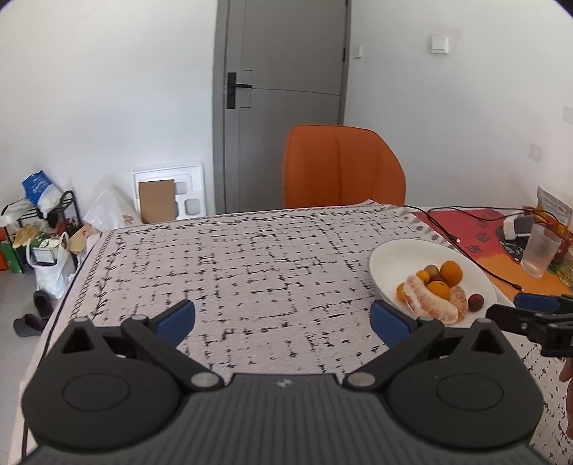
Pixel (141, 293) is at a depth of 32.1 cm.
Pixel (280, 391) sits 5.5 cm from the camera.
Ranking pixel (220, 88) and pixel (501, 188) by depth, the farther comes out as pixel (220, 88).
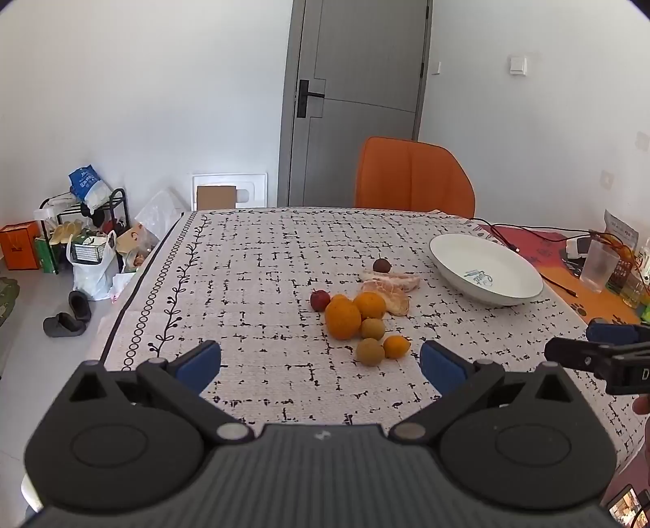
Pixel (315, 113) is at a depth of 163.5 cm.
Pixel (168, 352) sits 27.3 cm from the camera.
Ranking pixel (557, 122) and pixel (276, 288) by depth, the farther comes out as pixel (557, 122).
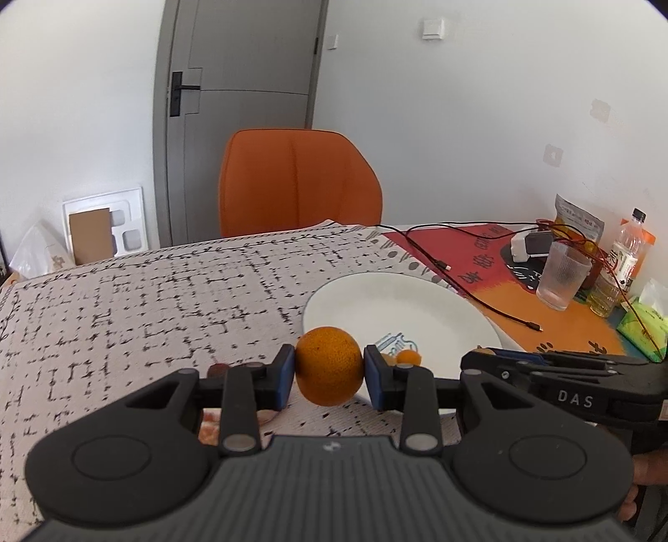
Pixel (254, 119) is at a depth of 148.3 cm.
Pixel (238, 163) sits 65.9 cm from the camera.
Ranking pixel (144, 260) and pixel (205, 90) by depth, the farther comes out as pixel (205, 90).
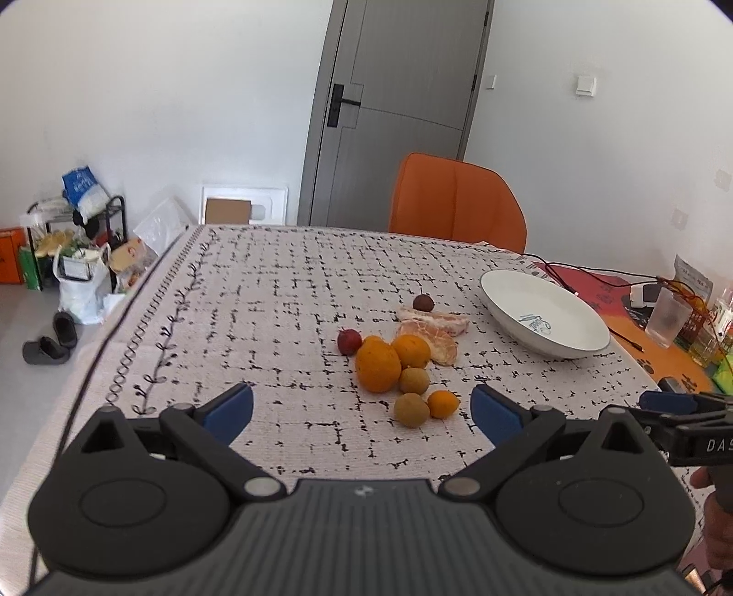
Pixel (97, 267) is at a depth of 122.0 cm.
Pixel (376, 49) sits 139.9 cm from the camera.
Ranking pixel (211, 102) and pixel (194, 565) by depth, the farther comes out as pixel (211, 102).
